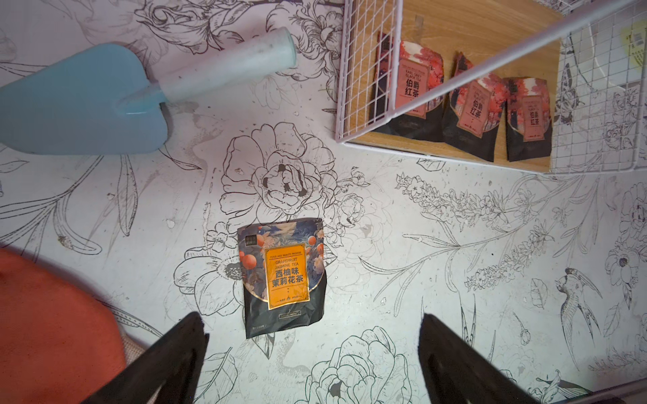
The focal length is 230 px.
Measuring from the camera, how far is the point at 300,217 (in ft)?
0.69

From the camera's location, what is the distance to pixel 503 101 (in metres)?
0.26

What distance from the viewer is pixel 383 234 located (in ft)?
0.78

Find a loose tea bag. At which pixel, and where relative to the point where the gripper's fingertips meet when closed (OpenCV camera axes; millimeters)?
(281, 278), offset (-28, 16, 104)

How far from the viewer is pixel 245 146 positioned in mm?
196

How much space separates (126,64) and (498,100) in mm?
357

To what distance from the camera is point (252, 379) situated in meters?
0.20

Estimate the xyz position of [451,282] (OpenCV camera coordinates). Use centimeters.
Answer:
(16.4, 9.3, 26.7)

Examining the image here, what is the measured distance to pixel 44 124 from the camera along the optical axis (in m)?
0.15

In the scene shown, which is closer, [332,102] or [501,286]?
[332,102]

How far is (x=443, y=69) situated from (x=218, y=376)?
34.9cm

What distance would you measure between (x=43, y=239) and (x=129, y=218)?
5.3cm

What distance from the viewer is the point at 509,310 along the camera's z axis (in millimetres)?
295

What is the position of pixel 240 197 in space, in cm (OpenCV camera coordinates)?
(-6.3, 0.0, 19.6)

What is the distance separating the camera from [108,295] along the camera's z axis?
0.563ft

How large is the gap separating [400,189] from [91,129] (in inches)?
10.42

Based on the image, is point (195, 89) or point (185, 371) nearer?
point (185, 371)

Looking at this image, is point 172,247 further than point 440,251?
No
